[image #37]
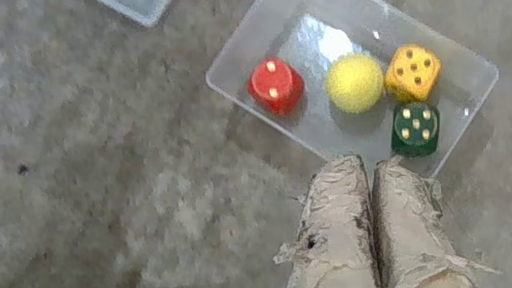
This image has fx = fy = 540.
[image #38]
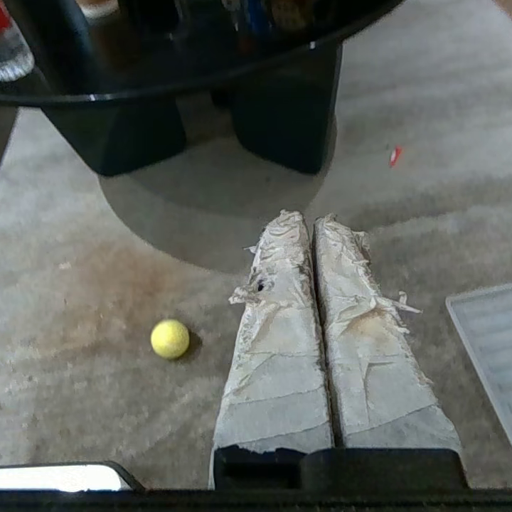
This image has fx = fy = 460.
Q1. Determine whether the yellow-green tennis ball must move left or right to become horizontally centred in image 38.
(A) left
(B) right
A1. (B)

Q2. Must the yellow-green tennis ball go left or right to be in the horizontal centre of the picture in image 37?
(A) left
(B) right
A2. (A)

